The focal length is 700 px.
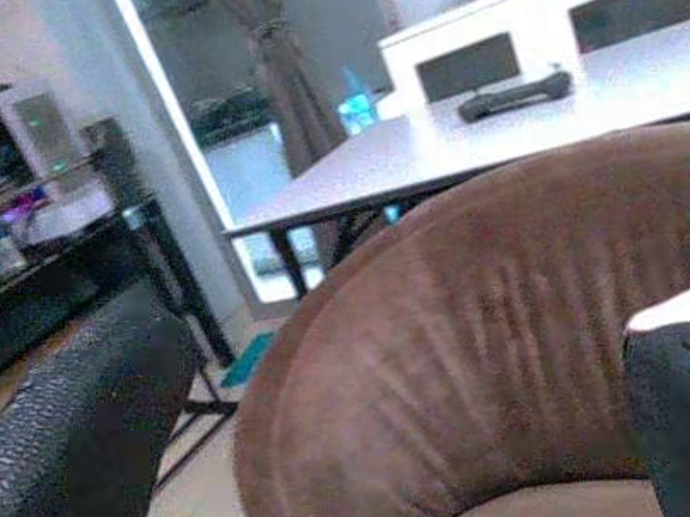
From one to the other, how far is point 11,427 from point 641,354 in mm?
77

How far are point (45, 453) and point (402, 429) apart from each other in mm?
790

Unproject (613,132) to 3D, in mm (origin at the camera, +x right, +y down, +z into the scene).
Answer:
(330, -154, 862)

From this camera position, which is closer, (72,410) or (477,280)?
(72,410)

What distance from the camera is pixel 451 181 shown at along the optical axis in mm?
1004

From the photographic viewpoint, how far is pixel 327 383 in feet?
2.67

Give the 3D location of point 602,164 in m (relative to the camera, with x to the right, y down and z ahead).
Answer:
(0.294, -0.107, 0.802)

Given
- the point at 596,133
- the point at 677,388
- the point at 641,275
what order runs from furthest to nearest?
1. the point at 596,133
2. the point at 641,275
3. the point at 677,388

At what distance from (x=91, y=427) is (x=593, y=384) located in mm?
784

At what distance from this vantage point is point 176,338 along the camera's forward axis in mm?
95

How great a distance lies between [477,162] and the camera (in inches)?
39.48

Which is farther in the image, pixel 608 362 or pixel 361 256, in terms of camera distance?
pixel 361 256

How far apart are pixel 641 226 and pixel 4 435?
2.539 ft

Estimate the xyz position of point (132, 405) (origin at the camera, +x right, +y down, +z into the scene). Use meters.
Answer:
(-0.024, 0.017, 0.080)

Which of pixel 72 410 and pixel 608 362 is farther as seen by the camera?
pixel 608 362

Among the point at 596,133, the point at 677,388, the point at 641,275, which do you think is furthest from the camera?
the point at 596,133

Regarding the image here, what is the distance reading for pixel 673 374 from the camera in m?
0.09

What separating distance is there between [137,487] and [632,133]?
0.85 meters

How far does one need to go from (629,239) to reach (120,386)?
2.488 feet

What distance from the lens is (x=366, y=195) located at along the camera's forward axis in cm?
108.5

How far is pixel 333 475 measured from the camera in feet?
2.58

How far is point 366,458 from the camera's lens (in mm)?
805

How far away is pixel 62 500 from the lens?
65 mm
